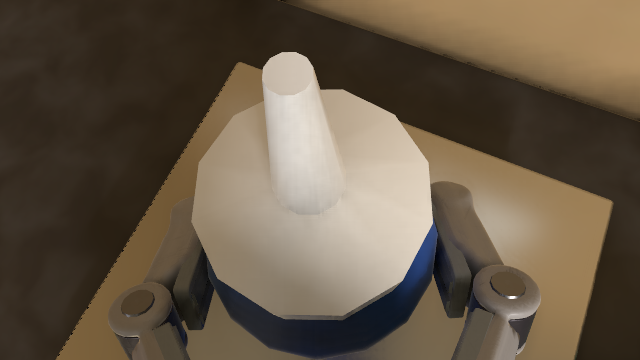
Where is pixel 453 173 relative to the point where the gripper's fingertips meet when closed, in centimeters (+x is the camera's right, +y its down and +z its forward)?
(7.9, -1.6, 13.8)

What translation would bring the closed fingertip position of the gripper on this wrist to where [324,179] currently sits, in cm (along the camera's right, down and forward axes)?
(0.0, -1.2, -6.2)

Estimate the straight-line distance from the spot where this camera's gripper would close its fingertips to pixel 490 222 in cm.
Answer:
16.0

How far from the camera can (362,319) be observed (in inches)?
3.33

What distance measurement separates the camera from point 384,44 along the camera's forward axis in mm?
372

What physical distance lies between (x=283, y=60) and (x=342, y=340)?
65mm

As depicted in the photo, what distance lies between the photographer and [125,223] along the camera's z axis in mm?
326

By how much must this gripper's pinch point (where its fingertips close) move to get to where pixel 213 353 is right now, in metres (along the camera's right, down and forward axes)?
(-0.057, 0.080, 0.109)

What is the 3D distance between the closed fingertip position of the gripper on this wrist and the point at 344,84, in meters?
0.258

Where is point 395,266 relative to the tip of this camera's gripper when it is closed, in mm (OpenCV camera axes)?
(12, 2, -51)

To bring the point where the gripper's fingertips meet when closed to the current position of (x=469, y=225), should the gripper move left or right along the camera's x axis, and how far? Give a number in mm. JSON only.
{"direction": "right", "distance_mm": 35}

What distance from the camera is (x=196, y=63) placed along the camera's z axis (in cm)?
37.4

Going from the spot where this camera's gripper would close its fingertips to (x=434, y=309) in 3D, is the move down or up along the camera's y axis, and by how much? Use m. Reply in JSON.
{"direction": "down", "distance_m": 0.058}

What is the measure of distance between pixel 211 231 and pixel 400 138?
0.036m

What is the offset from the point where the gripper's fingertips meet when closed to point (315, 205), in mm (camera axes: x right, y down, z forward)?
(-1, -8, -56)

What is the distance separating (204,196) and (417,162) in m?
0.037

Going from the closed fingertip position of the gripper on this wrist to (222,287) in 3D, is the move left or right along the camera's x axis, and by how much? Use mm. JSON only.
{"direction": "left", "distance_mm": 22}

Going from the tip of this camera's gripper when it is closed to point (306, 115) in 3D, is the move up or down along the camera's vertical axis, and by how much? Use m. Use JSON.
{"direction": "up", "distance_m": 0.018}

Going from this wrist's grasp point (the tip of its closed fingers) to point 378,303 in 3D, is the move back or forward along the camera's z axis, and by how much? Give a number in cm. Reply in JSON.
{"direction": "back", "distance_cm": 3.5}

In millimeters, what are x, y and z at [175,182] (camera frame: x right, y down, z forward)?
(-88, 2, 264)
